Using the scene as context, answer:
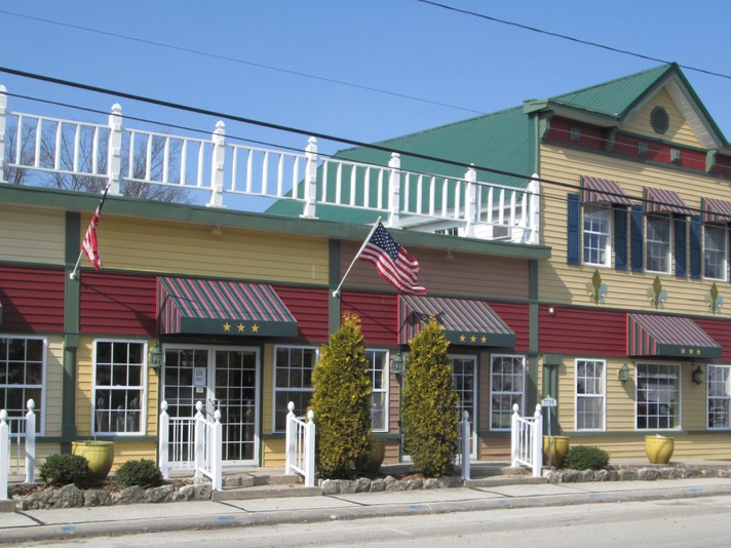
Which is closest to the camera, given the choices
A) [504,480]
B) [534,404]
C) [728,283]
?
[504,480]

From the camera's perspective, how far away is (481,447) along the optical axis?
22.1 meters

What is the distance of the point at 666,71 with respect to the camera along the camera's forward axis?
85.0ft

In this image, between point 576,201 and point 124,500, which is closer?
point 124,500

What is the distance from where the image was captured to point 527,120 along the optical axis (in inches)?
988

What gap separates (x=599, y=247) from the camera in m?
24.9

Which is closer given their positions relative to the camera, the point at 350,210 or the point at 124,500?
the point at 124,500

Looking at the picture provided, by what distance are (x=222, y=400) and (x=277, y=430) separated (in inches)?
49.4

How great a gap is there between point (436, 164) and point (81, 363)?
44.7 feet

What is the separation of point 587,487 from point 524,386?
11.8 ft

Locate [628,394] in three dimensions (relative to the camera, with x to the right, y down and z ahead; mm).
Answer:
(6244, 2860, 24854)

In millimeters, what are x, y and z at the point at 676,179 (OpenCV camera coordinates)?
(7825, -2393, 26395)

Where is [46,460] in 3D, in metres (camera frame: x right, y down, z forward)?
(-4.68, 2.74, 15.52)

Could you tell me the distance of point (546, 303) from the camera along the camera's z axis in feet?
77.1

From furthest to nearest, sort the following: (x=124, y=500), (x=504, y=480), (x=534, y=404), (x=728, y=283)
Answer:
(x=728, y=283)
(x=534, y=404)
(x=504, y=480)
(x=124, y=500)

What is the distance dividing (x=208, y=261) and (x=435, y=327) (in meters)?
4.26

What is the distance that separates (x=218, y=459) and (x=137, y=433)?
2.13m

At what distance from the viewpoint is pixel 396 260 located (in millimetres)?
19603

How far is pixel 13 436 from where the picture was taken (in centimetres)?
1675

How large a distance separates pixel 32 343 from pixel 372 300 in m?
6.69

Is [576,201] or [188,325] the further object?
[576,201]

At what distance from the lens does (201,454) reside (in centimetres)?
1702

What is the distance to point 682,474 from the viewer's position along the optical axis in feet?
73.2
